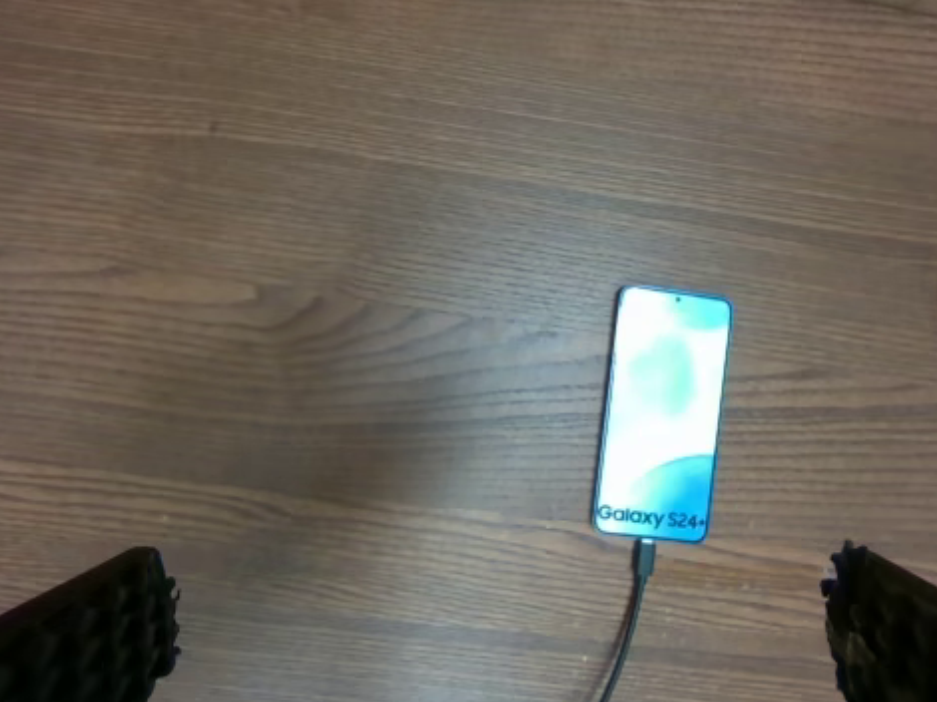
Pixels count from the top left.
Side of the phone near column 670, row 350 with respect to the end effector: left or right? Right
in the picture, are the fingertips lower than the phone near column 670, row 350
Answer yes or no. Yes
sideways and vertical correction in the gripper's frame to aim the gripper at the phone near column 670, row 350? Right 11.9 cm and down 10.5 cm
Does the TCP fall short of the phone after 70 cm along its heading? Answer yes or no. No
